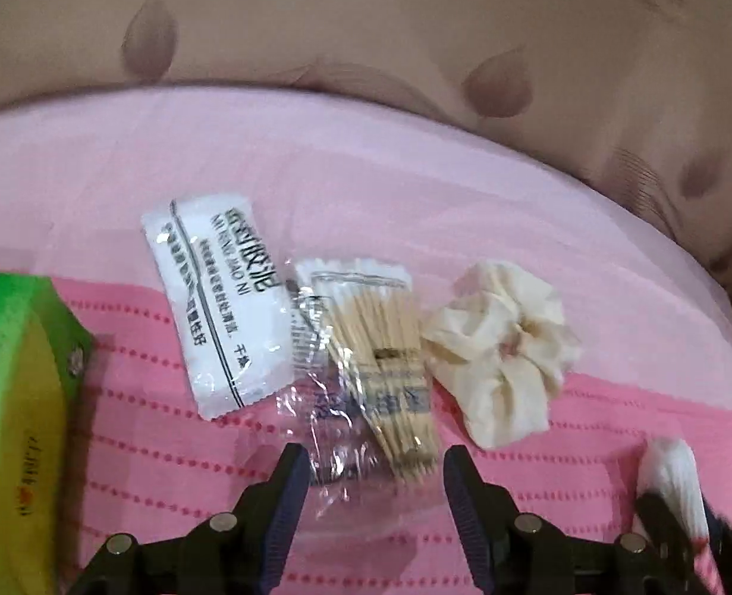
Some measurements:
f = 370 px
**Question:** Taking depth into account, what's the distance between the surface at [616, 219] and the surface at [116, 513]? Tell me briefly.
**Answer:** Estimated: 44.9 cm.

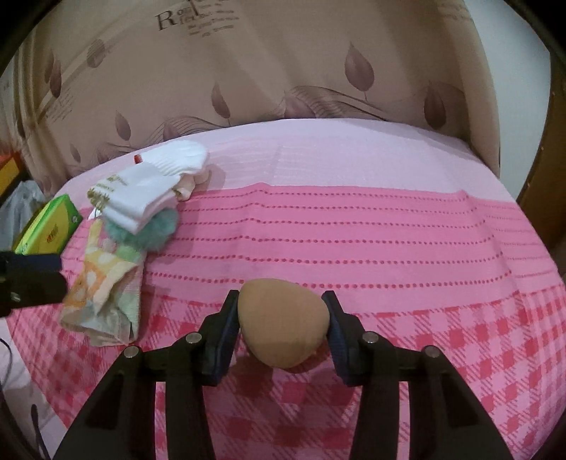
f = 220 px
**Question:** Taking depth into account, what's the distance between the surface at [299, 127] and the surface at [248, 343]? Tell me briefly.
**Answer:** Estimated: 33.0 cm.

